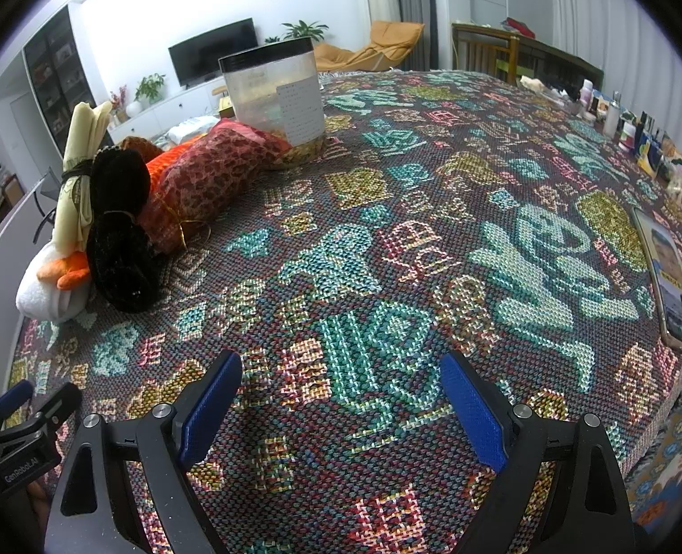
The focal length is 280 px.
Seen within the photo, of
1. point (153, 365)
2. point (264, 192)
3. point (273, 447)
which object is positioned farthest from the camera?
point (264, 192)

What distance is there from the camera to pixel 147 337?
0.14 meters

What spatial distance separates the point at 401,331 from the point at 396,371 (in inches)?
0.79

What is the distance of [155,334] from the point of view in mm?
138

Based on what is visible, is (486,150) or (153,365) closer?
(153,365)

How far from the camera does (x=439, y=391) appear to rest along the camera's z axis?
10.4 cm

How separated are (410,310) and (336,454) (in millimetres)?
74

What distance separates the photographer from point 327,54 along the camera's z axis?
161.8cm

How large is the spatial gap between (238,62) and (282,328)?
203 millimetres

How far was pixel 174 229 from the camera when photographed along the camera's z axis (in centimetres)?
16.8

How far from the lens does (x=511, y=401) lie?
0.309ft

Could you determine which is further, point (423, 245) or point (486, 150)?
point (486, 150)

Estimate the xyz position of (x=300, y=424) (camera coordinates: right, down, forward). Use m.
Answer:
(-0.017, 0.061, 0.102)

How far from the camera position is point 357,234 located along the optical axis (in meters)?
0.17

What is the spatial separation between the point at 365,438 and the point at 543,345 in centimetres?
9.6

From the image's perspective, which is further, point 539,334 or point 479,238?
point 479,238

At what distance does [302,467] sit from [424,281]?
0.11 metres

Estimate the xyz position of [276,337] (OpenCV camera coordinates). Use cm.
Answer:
(-3.2, 3.0, 13.0)

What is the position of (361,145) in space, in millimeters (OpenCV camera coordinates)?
(20, -129, 248)

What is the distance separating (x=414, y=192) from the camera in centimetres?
19.0

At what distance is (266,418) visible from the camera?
10.4cm

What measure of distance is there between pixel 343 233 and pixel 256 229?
6.2 cm

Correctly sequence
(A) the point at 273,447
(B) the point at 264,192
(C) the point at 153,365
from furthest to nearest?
(B) the point at 264,192
(C) the point at 153,365
(A) the point at 273,447
